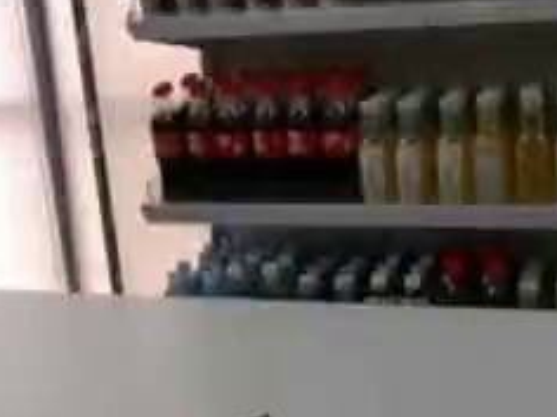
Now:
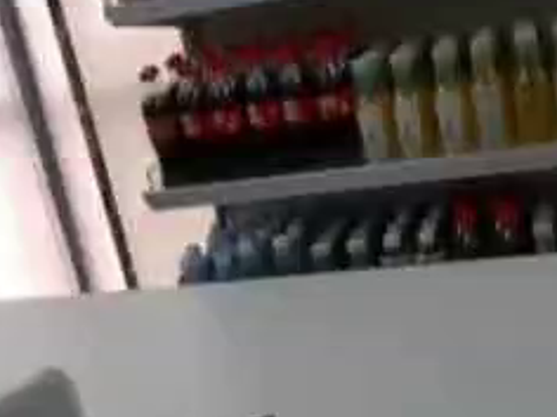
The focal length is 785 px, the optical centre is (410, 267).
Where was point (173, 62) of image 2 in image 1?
[188, 81]
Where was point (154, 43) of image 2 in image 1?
[172, 61]
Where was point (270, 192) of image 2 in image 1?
[266, 218]
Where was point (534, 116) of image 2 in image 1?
[532, 176]
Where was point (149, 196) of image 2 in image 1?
[147, 209]
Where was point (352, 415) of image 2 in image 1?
out of view
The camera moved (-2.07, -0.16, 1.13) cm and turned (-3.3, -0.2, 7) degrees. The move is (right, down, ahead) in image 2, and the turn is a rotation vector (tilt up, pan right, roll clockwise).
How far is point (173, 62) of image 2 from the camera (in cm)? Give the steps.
Match in image 1: (188, 81)
Lens distortion: small
Without the rotation = (188, 81) rotated by (3.3, 0.2, -7) degrees = (164, 62)
Shift in x = 164 - 173 = -9 px, too small to triangulate
Depth ~ 164.3 cm
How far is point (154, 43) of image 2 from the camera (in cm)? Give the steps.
Match in image 1: (172, 61)
Lens distortion: small
Without the rotation = (172, 61) rotated by (3.3, 0.2, -7) degrees = (145, 43)
Shift in x = 145 - 154 = -9 px, too small to triangulate
Depth ~ 206.0 cm
